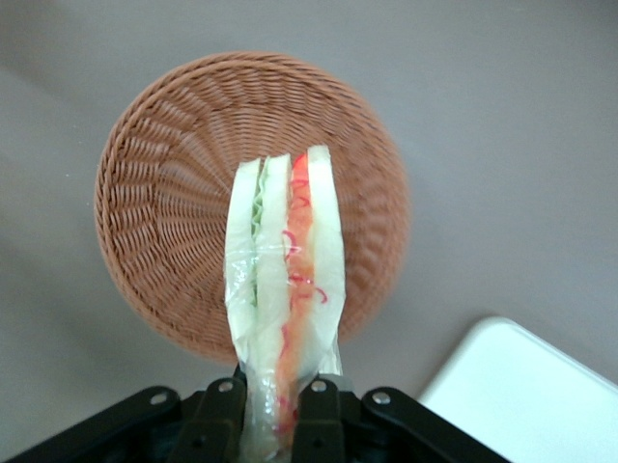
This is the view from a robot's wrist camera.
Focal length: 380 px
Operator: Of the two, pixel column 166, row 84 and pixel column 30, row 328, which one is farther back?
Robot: Comparing how far pixel column 166, row 84 and pixel column 30, row 328 are from the camera, the farther is pixel column 30, row 328.
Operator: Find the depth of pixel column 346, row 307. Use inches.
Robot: The depth of pixel column 346, row 307 is 14.3in.
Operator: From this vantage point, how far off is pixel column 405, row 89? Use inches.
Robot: The z-distance from the camera to pixel column 405, row 89 is 14.6in.
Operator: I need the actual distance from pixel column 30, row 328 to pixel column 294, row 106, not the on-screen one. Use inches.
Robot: The real-world distance between pixel column 30, row 328 and pixel column 294, row 106 is approximately 15.4in.
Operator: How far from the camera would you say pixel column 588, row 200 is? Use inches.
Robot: The depth at pixel column 588, row 200 is 15.0in.
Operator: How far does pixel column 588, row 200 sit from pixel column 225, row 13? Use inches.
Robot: As the crow flies, pixel column 225, row 13 to pixel column 588, row 200 is 16.2in.
